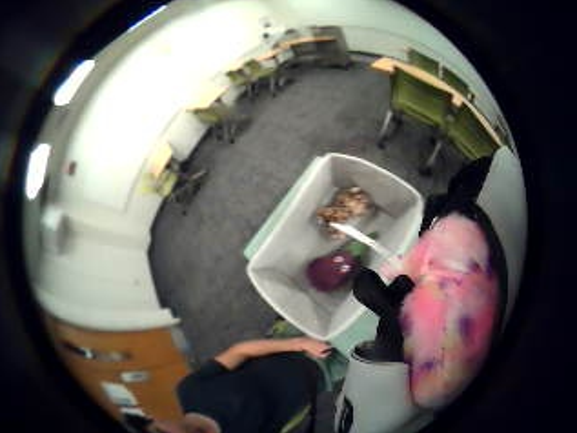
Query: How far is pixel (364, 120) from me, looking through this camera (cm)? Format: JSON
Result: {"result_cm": 131.3}
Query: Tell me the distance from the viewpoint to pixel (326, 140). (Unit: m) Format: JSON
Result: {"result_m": 1.369}
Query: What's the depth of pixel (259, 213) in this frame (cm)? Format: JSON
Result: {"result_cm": 134.2}
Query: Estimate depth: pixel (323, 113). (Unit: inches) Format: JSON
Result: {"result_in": 58.9}
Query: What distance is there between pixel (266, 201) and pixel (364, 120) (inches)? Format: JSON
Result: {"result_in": 56.3}
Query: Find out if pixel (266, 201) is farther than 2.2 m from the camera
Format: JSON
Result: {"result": false}
